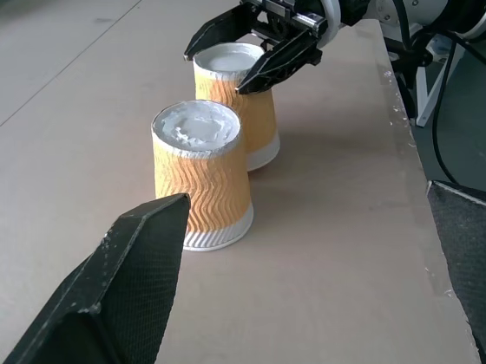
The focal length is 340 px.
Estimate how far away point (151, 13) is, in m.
0.508
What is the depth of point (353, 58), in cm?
46.1
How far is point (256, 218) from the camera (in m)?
0.261
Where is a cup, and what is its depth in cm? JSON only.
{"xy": [197, 138], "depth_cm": 20.6}
